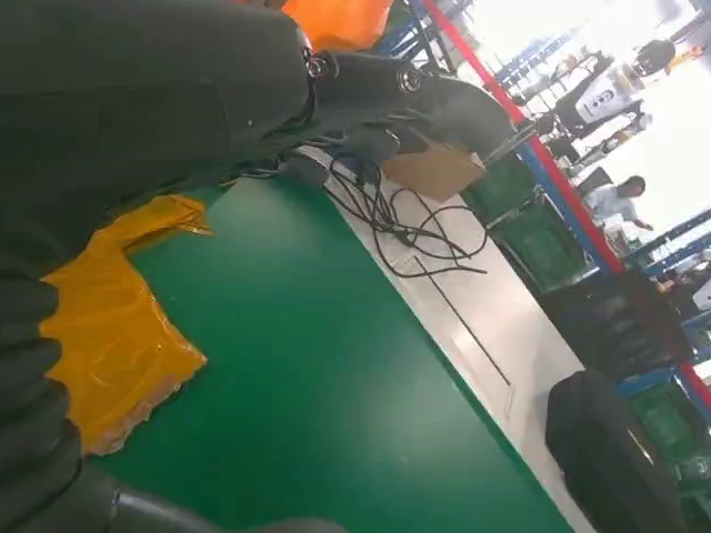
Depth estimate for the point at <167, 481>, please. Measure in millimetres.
Around 294 mm.
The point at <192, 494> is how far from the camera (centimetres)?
That's 29.9 cm.
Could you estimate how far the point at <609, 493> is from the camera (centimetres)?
Roughly 66.4 cm.
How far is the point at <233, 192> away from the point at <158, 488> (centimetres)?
Somewhere around 31.0 cm.
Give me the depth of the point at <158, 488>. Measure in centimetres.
The depth is 28.8 cm.
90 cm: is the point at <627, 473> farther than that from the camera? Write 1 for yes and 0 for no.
0
